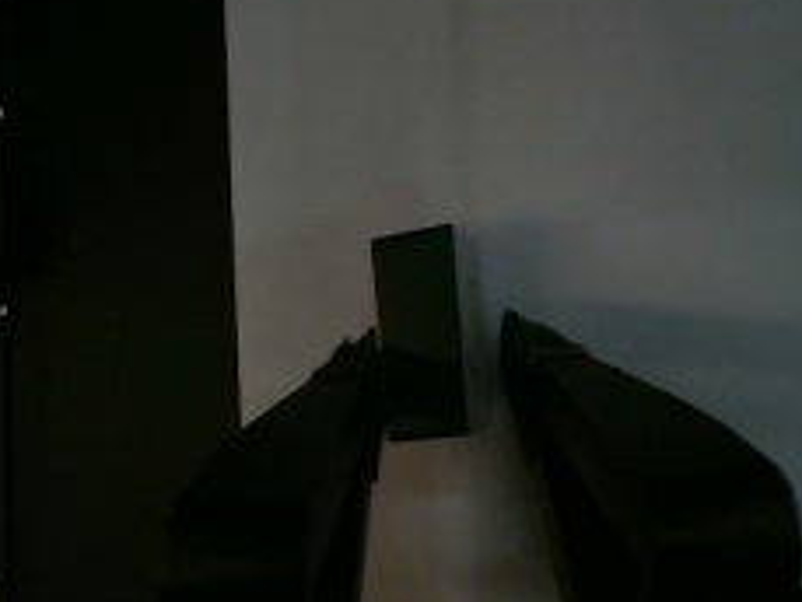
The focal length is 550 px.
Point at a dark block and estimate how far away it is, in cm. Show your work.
Pixel: (422, 337)
Opposite edges: (378, 337), (458, 330)
Apparent size = sqrt((458 - 378)**2 + (337 - 330)**2) = 80 px
Actual size ~ 1.8 cm
Distance from the camera = focal length * actual size / apparent size = 550 * 1.8 / 80 = 12.4 cm
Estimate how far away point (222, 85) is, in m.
0.179
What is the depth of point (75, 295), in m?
0.194
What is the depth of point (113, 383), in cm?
18.8
